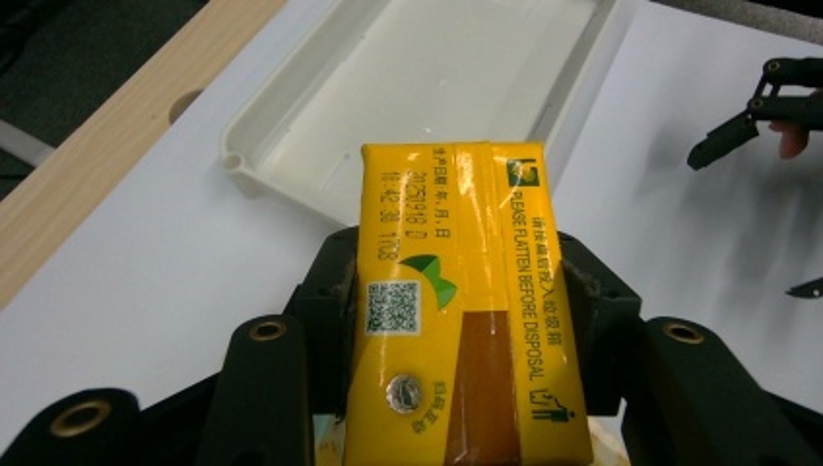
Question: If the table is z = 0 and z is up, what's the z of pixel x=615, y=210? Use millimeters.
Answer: 0mm.

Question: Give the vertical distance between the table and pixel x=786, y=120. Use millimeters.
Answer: 68mm.

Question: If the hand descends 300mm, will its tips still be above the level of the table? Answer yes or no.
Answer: No.

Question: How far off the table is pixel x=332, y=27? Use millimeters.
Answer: 24mm.

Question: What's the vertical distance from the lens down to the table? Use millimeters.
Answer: 272mm.

